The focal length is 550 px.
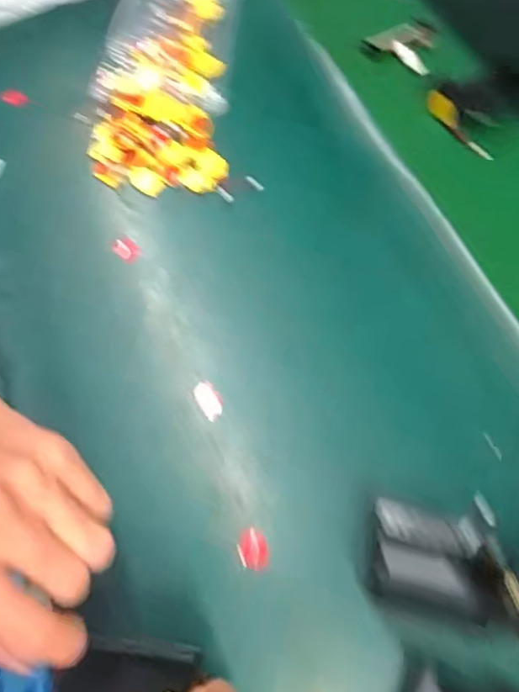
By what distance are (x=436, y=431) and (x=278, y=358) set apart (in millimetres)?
128

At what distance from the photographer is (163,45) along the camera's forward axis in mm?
464

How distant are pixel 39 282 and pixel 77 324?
0.05 metres

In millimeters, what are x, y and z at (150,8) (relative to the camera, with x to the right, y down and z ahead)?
(-108, -334, 480)

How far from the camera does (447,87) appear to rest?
0.46m

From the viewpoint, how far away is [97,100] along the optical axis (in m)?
0.45

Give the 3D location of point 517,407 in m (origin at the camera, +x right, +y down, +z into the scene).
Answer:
(0.168, 0.033, 0.410)

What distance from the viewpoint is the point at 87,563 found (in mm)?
255

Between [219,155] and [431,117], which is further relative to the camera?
[431,117]

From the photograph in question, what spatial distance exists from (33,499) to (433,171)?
1.433ft

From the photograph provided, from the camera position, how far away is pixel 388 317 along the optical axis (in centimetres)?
44.9

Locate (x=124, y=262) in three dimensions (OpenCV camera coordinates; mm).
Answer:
(-118, -75, 451)

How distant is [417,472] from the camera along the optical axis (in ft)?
1.44

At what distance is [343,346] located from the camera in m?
0.47

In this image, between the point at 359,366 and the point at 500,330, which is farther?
the point at 359,366

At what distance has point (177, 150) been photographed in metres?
0.44

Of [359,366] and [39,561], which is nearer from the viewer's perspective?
[39,561]

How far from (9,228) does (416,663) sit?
0.40m

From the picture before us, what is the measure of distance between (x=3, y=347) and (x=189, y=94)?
0.27m

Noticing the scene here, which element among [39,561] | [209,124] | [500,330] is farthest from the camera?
[209,124]

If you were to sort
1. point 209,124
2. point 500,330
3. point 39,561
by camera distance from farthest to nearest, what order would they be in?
point 209,124
point 500,330
point 39,561

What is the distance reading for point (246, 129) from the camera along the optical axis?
44.5 cm

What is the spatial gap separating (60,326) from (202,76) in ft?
0.84
